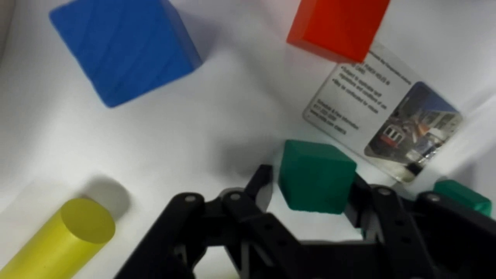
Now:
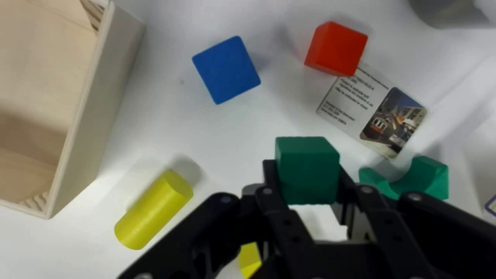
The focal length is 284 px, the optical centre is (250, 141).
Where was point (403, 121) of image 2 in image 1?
[428, 132]
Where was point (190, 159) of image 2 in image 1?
[113, 180]
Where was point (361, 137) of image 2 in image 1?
[366, 152]
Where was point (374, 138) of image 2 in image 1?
[385, 154]
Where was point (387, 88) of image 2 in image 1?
[409, 83]
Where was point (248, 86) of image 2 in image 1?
[170, 75]
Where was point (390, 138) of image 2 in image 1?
[408, 154]
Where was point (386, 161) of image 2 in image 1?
[400, 186]
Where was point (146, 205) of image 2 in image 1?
[33, 256]
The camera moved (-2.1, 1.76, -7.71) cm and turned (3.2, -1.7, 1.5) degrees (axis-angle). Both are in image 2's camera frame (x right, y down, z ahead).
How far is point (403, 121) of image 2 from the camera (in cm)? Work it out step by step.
In image 1: (428, 132)
Lens distortion: small
Without the rotation = (428, 132) rotated by (-3.2, 1.7, -1.5) degrees = (440, 143)
Shift in x = 440 - 403 = 37 px
Pixels from centre = 440 - 250 = 190 px
Depth = (focal length * move right - pixels from centre * move ahead) / shift = (284 * (-2.1) - 190 * (-7.71)) / 37 = (-596.4 - (-1464.9)) / 37 = 868.5 / 37 = 23.5 cm
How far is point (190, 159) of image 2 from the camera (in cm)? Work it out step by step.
In image 1: (113, 180)
Lens distortion: small
Without the rotation = (113, 180) rotated by (-3.2, 1.7, -1.5) degrees = (123, 199)
Shift in x = 123 - 190 = -67 px
Pixels from centre = 123 - 250 = -127 px
Depth = (focal length * move right - pixels from centre * move ahead) / shift = (284 * (-2.1) - (-127) * (-7.71)) / (-67) = (-596.4 - 979.17) / (-67) = -1575.57 / (-67) = 23.5 cm
